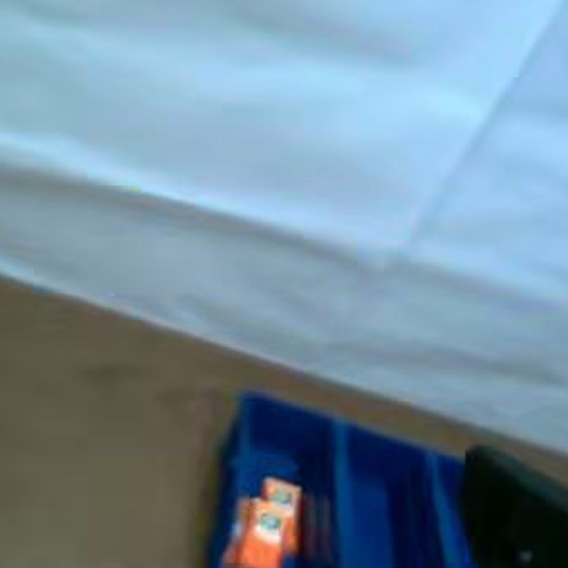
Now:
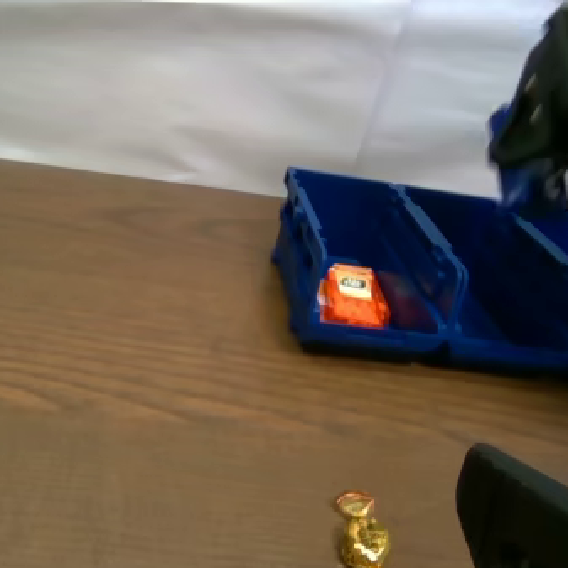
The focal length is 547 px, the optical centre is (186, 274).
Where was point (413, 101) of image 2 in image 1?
[389, 317]
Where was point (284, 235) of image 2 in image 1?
[228, 443]
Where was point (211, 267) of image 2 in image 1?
[158, 458]
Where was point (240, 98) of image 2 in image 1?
[230, 282]
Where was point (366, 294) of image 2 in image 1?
[276, 538]
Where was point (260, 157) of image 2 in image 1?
[237, 325]
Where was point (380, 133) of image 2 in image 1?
[353, 333]
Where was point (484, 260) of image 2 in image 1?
[399, 499]
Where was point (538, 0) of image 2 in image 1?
[523, 270]
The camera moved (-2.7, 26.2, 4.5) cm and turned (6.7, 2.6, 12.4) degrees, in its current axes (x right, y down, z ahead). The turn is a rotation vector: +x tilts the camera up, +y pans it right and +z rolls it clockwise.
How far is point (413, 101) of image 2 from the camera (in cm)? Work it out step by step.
In image 1: (389, 317)
Lens distortion: small
Without the rotation = (389, 317) rotated by (-6.7, -2.6, -12.4) degrees = (375, 338)
Disparity in y = 338 − 101 = 237 px
Pixels from centre = 338 − 274 = 64 px
Depth = (focal length × move down − pixels from centre × move ahead) / disparity = (547 × 26.2 − 64 × 4.5) / 237 = (14331.4 − 288) / 237 = 14043.4 / 237 = 59.3 cm
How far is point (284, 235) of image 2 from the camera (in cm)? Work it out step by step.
In image 1: (228, 443)
Lens distortion: small
Without the rotation = (228, 443) rotated by (-6.7, -2.6, -12.4) degrees = (248, 504)
Disparity in y = 504 − 235 = 269 px
Pixels from centre = 504 − 274 = 230 px
Depth = (focal length × move down − pixels from centre × move ahead) / disparity = (547 × 26.2 − 230 × 4.5) / 269 = (14331.4 − 1035) / 269 = 13296.4 / 269 = 49.4 cm
